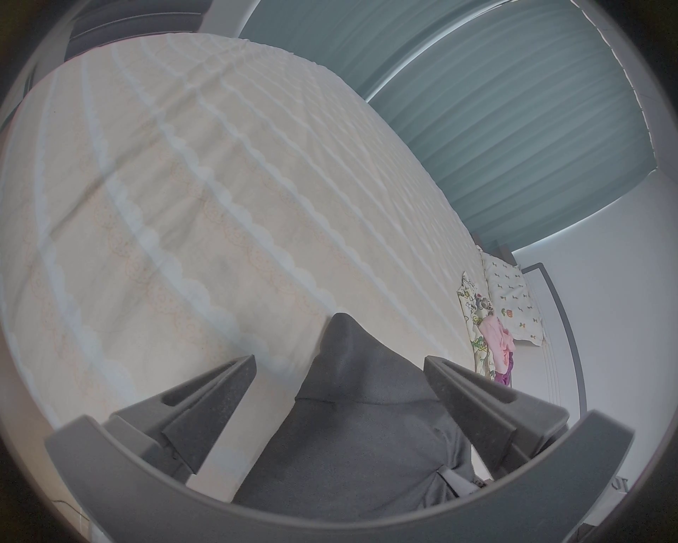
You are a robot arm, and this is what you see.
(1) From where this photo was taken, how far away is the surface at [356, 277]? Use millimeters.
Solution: Its depth is about 219 mm.
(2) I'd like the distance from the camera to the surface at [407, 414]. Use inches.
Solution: Depth: 6.5 in.
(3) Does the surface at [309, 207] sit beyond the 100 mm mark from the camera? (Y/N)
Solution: Y.
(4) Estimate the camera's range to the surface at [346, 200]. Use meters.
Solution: The camera is 0.264 m from the surface at [346, 200].
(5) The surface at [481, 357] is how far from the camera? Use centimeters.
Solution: Depth: 39.4 cm.
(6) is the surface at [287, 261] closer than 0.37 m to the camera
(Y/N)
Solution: Y.
